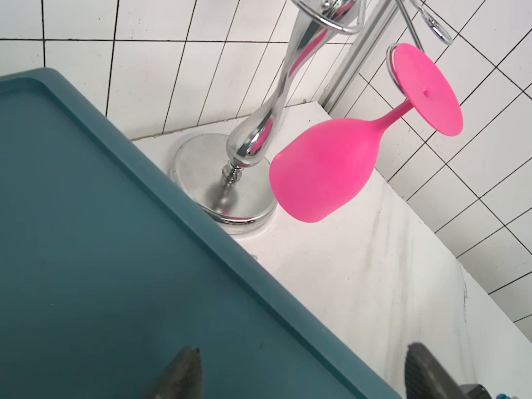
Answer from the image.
Does the TCP fall short of the chrome rack located at (293,55) after 30 cm along its heading? (Y/N)
Answer: N.
To get the chrome rack located at (293,55) straight ahead of the gripper, up or down in its camera view?
Answer: Up.
How far laterally do the gripper fingers have to travel to be aligned with the chrome rack located at (293,55)? Report lengths in centimetres.
Answer: 0.1 cm left.
